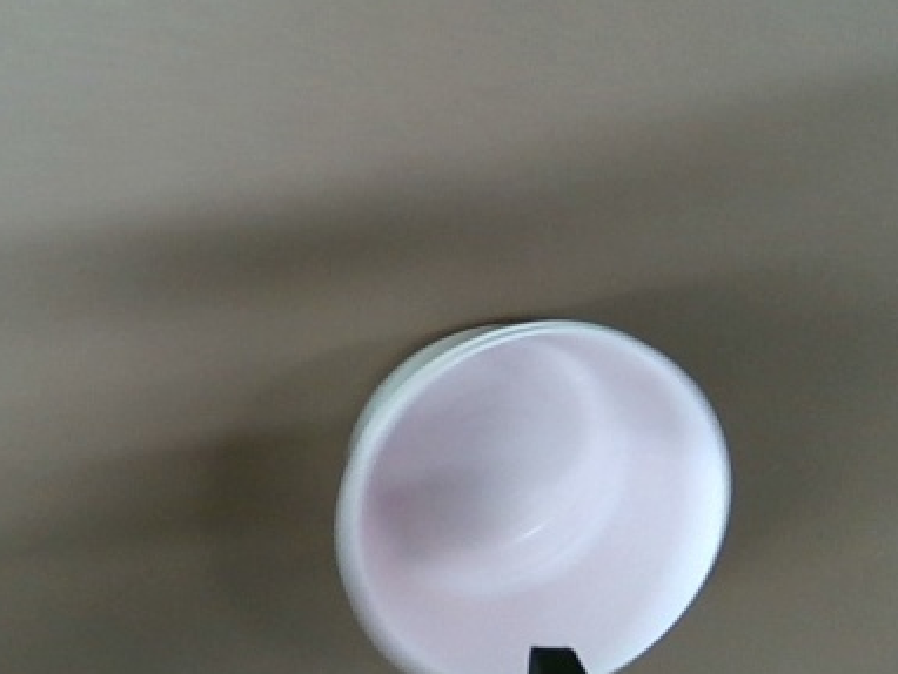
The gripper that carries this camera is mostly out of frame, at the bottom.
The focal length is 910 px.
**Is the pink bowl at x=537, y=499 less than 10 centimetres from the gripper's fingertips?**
No.

